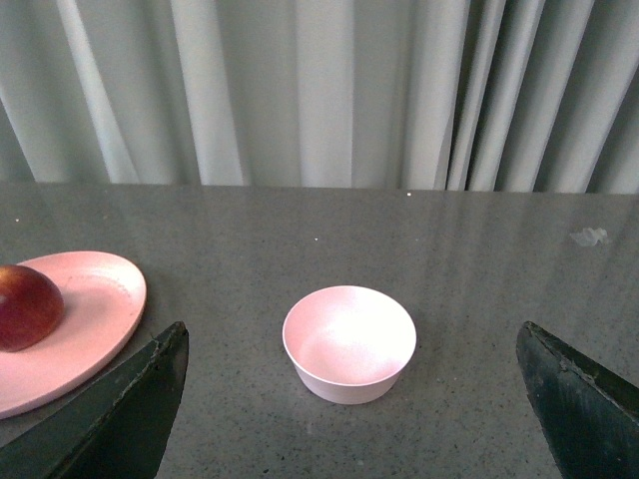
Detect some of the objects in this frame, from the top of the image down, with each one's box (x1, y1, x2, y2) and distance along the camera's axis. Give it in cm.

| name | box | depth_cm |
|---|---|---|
| gray curtain | [0, 0, 639, 194] | 58.7 |
| pink plate | [0, 251, 146, 419] | 47.0 |
| red apple | [0, 265, 64, 352] | 39.0 |
| pink bowl | [283, 285, 416, 404] | 41.2 |

